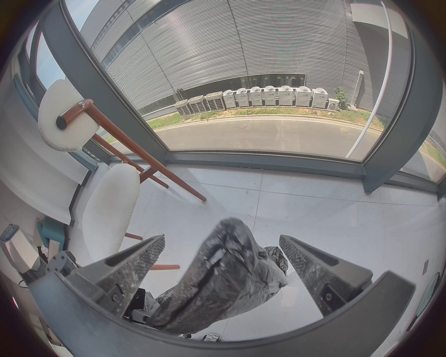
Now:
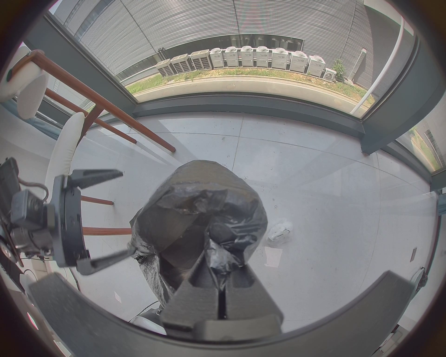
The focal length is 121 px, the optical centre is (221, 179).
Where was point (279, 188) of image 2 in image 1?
[293, 233]
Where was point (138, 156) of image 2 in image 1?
[170, 200]
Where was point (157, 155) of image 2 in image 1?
[189, 202]
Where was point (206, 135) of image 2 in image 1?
[232, 188]
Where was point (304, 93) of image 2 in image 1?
[312, 150]
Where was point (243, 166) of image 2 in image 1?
[264, 215]
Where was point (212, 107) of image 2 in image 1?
[237, 164]
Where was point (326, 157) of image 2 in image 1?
[332, 203]
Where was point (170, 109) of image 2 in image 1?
[200, 162]
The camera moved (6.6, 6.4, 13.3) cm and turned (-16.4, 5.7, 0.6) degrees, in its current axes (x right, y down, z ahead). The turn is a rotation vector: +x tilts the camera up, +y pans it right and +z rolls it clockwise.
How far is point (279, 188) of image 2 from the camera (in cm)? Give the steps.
Same point in image 1: (293, 233)
Lens distortion: too large to triangulate
Depth ~ 44.5 cm
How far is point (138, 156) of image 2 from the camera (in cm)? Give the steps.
Same point in image 1: (170, 200)
Lens distortion: too large to triangulate
Depth ~ 62.9 cm
